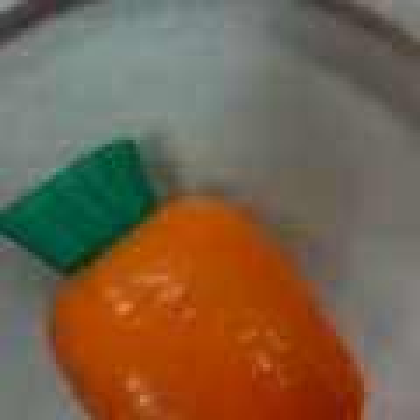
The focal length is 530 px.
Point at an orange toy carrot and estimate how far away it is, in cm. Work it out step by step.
Location: (201, 306)
Endpoints: (72, 381), (273, 255)
Apparent span = √((273 - 72)² + (381 - 255)²) = 237 px
True span ≈ 3.0 cm
Depth = focal length × true span / apparent span = 530 × 3.0 / 237 = 6.7 cm
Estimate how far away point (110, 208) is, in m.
0.067
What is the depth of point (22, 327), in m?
0.096
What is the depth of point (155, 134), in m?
0.084
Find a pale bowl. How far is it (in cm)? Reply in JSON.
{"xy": [288, 113], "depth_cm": 8.3}
